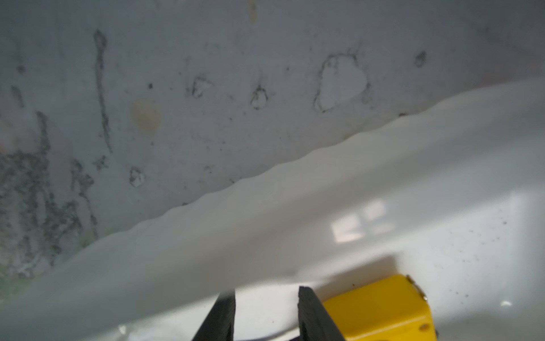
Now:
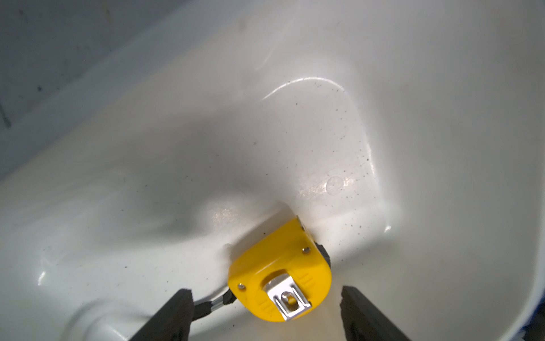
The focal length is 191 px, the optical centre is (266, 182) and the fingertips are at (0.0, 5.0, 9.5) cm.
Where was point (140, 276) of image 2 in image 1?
[202, 306]
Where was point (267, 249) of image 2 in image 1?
[360, 307]
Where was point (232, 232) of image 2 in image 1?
[315, 277]
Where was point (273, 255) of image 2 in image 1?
[376, 321]
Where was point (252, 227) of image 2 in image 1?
[338, 274]
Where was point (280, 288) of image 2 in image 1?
out of view
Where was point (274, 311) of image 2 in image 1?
out of view
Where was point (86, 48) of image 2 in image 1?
[216, 46]
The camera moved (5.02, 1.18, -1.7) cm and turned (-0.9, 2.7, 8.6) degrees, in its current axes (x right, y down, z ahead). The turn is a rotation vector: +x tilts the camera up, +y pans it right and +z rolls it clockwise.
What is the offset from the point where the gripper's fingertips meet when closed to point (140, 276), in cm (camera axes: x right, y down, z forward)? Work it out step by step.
In image 1: (202, 306)
Lens distortion: small
With the camera's turn undone = (202, 306) rotated by (0.9, -2.7, -8.6) degrees = (212, 312)
Parallax in x = 212 - 140 = 72 px
Pixels from centre = 212 - 266 = -54 px
Depth = (focal length * move right - pixels from centre * move ahead) / parallax = (191 * 5.02 - (-54) * (-1.7)) / 72 = (958.82 - 91.8) / 72 = 867.02 / 72 = 12.0 cm
Right of the camera: about -7.9 cm
Down from the camera: about 5.5 cm
Offset = (right, down, depth) - fingertips = (-7.9, 5.5, 12.0) - (0.0, 5.0, 9.5) = (-7.9, 0.5, 2.5) cm
Between the fingers? no
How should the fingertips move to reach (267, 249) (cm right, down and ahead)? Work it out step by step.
In image 1: (360, 307)
Lens distortion: small
With the camera's turn undone = (360, 307) rotated by (0.9, -2.7, -8.6) degrees = (365, 286)
Parallax in x = 365 - 267 = 98 px
Pixels from centre = 365 - 266 = 99 px
Depth = (focal length * move right - pixels from centre * move ahead) / parallax = (191 * 5.02 - 99 * (-1.7)) / 98 = (958.82 - (-168.3)) / 98 = 1127.12 / 98 = 11.5 cm
Right of the camera: about 0.1 cm
Down from the camera: about 3.8 cm
Offset = (right, down, depth) - fingertips = (0.1, 3.8, 11.5) - (0.0, 5.0, 9.5) = (0.1, -1.2, 2.0) cm
Between the fingers? no
